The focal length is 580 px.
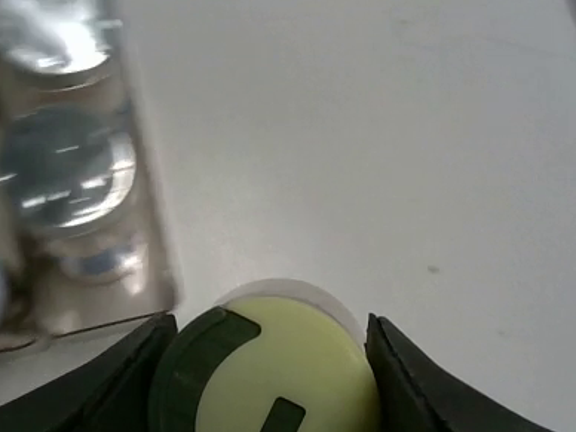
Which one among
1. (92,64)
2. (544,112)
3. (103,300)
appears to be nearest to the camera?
(92,64)

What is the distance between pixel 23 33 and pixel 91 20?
30 mm

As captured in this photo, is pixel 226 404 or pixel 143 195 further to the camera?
pixel 143 195

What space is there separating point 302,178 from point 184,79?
4.50 inches

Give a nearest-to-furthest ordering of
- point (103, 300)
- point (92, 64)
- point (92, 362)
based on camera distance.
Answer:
point (92, 362), point (92, 64), point (103, 300)

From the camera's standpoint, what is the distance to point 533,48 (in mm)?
523

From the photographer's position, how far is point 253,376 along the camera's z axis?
4.31 inches

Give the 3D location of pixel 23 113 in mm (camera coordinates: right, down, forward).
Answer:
(-117, -45, 261)

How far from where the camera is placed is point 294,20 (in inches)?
18.81

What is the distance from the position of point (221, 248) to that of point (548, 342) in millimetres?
268

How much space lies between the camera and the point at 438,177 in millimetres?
468

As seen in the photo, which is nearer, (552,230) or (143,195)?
(143,195)

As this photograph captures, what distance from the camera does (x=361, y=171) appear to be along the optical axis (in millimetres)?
455

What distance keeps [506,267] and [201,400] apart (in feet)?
1.31

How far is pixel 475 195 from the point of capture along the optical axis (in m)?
0.47

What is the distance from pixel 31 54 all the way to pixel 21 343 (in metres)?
0.20

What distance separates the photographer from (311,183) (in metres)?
0.44

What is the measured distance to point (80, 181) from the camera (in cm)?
25.4

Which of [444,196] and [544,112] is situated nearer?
[444,196]

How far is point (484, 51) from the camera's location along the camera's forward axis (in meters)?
0.51

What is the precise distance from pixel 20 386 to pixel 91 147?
0.19 metres

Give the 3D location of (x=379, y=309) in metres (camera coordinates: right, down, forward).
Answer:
(0.068, 0.070, 0.428)

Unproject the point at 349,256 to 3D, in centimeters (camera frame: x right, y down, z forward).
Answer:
(4.6, 3.0, 43.4)
